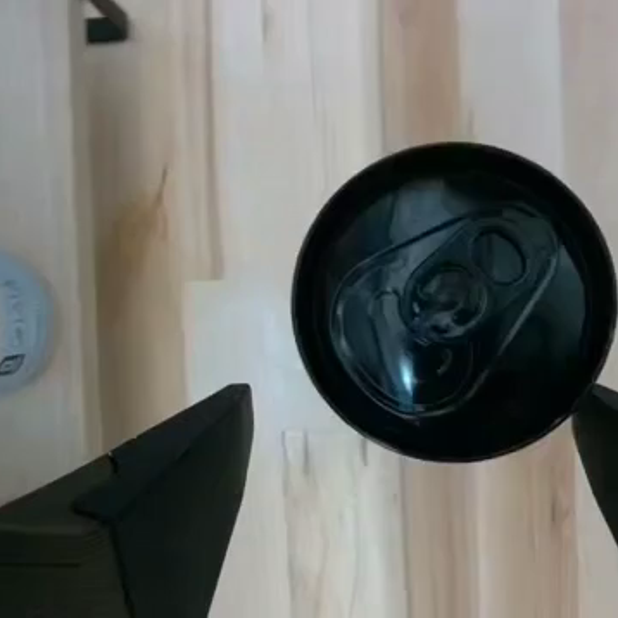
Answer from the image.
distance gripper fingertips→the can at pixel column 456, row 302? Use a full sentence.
The gap from the gripper tips to the can at pixel column 456, row 302 is around 0.026 metres.
